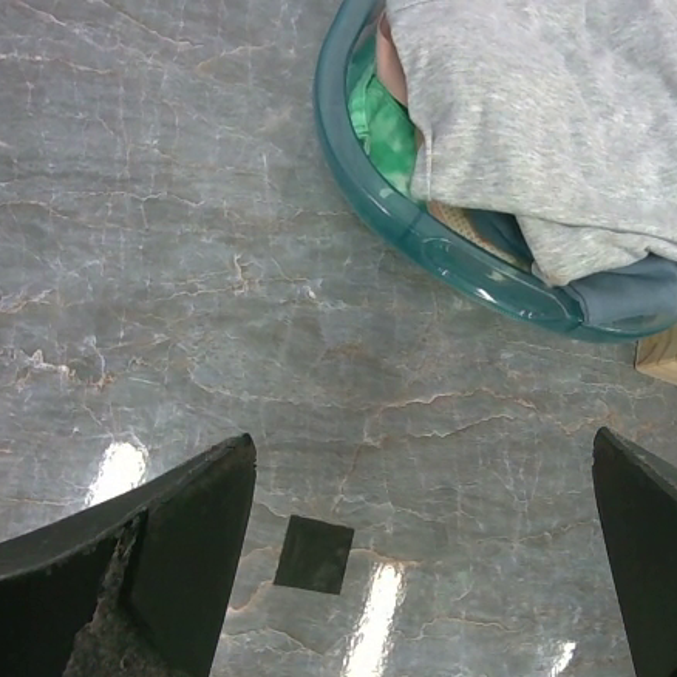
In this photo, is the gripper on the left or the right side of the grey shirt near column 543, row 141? Left.
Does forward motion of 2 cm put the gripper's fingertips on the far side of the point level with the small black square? No.
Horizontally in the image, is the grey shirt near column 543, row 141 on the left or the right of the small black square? Right.
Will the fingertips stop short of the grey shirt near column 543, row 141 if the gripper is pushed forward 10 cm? Yes.
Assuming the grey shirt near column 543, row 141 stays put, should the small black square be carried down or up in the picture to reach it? Up.
